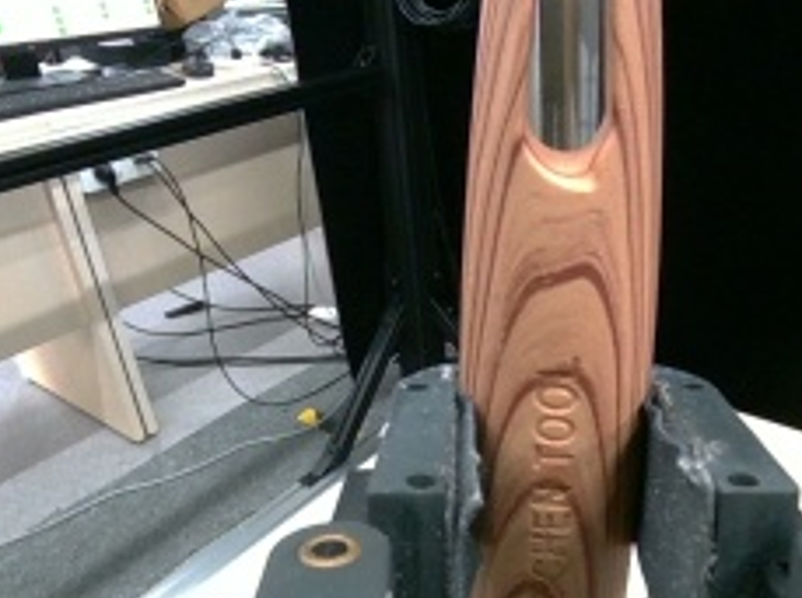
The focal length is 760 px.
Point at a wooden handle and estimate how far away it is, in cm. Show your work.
Pixel: (562, 204)
Endpoints: (462, 368), (648, 376)
Apparent size = sqrt((648 - 462)**2 + (376 - 368)**2) = 186 px
True size ~ 2.3 cm
Depth = focal length * true size / apparent size = 760 * 2.3 / 186 = 9.4 cm
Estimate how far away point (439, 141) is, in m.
1.268
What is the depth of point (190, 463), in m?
1.437
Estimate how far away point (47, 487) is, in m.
1.378
